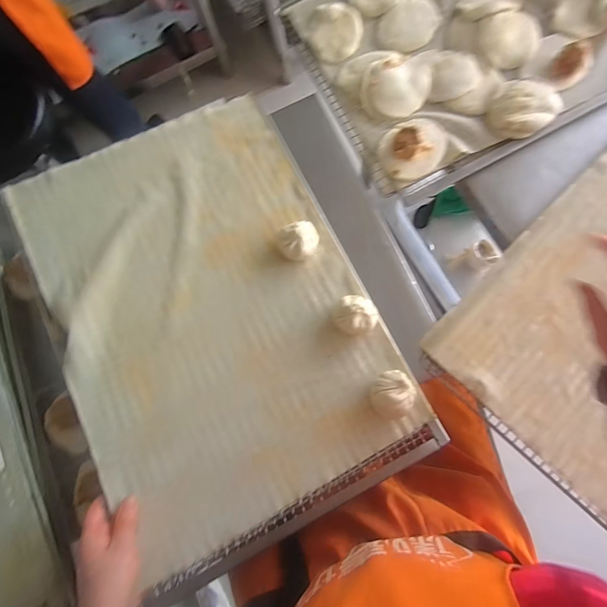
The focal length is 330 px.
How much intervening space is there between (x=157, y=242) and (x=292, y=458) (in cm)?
35.2

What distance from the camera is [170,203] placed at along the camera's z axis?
507 mm

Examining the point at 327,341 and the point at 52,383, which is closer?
the point at 327,341

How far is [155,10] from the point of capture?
1378 millimetres

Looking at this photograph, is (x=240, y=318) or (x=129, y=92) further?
(x=129, y=92)

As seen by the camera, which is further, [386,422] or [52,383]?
[52,383]

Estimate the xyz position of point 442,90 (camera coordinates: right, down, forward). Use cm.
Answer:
(21.2, -32.3, 51.1)

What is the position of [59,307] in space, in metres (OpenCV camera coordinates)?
(-0.326, 0.006, 0.459)

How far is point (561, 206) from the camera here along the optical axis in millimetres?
468

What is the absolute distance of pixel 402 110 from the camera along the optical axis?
1.692 feet

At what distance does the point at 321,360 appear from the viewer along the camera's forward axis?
45.0cm

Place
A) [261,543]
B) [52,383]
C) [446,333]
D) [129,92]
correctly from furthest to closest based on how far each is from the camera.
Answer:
[129,92]
[52,383]
[446,333]
[261,543]

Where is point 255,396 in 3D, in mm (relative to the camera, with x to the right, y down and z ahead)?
(-62, 121, 433)

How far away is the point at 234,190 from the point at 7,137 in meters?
0.694

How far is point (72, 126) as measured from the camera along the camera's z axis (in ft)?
3.483

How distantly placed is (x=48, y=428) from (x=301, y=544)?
1.338 feet

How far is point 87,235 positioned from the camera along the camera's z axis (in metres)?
0.492

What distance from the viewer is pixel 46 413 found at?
517mm

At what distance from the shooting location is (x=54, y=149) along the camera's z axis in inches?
37.89

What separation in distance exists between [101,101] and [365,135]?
0.978 meters

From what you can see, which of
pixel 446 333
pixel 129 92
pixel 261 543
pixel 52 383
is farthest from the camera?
pixel 129 92

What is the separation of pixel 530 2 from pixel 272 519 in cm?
83.6

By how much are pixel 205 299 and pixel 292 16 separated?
1.638 ft
